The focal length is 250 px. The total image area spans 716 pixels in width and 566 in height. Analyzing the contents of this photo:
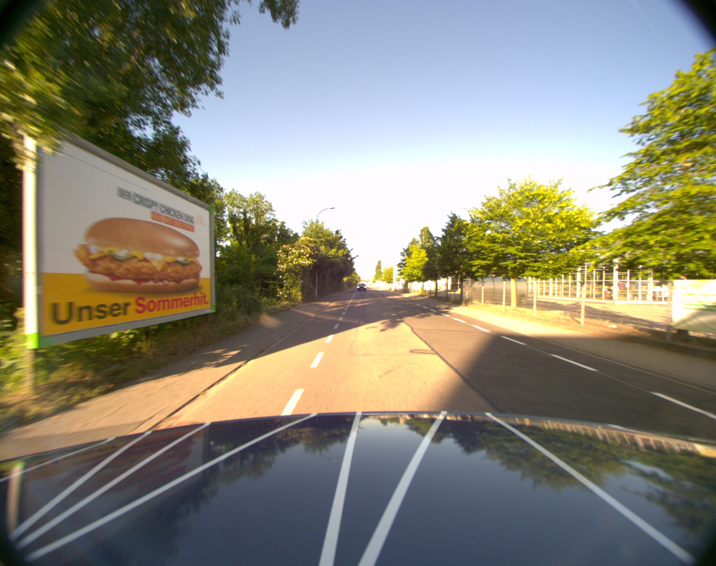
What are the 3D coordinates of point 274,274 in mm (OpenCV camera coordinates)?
(-7615, -1010, 22650)

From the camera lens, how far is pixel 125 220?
4284 mm

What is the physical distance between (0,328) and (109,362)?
1836 mm

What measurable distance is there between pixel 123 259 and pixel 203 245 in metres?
2.27

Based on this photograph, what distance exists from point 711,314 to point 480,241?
8698mm

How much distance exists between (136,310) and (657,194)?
43.3 feet

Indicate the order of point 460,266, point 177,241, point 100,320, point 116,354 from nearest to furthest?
point 100,320 < point 116,354 < point 177,241 < point 460,266

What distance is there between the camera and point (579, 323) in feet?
34.4

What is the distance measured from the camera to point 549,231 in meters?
11.2

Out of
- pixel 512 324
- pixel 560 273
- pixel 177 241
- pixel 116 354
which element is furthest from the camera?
pixel 560 273

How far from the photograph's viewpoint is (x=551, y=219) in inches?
471

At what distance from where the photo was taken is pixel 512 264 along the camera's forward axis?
43.3 feet

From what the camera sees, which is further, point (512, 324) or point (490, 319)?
point (490, 319)

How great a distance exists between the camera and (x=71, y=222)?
3468mm

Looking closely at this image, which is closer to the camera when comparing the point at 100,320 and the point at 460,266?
the point at 100,320

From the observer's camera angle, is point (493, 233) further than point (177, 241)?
Yes

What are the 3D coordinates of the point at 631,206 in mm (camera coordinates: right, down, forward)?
(8014, -2327, 7419)

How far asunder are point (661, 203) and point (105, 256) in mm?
13635

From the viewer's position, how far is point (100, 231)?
12.7 ft

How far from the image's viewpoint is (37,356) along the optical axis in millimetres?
3094

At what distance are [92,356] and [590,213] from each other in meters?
16.2

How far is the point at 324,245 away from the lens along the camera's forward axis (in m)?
21.7

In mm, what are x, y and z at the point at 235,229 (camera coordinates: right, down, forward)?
(-30385, -13866, 61728)
